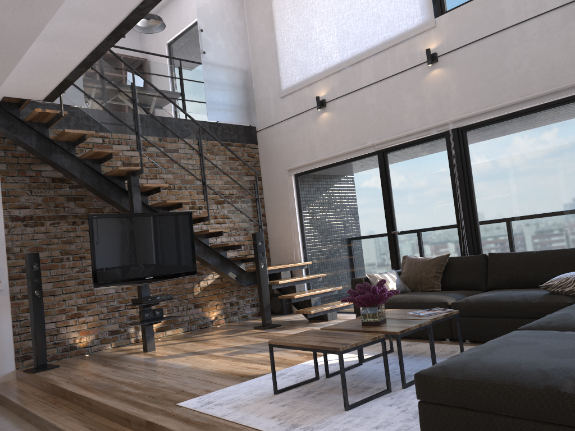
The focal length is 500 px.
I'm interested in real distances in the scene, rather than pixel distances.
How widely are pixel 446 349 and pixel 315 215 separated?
347 centimetres

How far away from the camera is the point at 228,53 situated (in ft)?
25.0

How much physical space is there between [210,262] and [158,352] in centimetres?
151

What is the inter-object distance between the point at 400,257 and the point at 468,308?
2066 mm

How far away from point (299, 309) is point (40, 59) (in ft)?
13.7

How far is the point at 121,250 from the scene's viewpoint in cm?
523

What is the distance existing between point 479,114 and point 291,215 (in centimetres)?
311

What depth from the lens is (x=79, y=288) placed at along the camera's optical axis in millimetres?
5819

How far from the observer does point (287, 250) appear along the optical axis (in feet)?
24.6

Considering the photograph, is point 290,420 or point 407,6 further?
point 407,6

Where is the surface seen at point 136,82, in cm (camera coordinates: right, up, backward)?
(-204, 190, -672)

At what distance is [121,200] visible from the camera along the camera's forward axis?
19.0 feet

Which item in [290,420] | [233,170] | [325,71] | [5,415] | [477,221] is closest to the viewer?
[290,420]

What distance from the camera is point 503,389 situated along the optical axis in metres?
1.85

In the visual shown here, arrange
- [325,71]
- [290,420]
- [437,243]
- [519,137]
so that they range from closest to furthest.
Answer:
[290,420] < [519,137] < [437,243] < [325,71]

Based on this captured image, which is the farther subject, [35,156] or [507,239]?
[35,156]

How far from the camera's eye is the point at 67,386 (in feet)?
13.8

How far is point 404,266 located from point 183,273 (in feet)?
8.07

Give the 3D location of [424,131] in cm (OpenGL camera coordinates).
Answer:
(156, 105, -567)

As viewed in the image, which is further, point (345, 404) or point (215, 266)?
point (215, 266)

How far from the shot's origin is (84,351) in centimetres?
577

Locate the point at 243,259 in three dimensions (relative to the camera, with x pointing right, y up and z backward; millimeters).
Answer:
(-600, -496, -6775)

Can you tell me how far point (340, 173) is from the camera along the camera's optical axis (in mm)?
6742
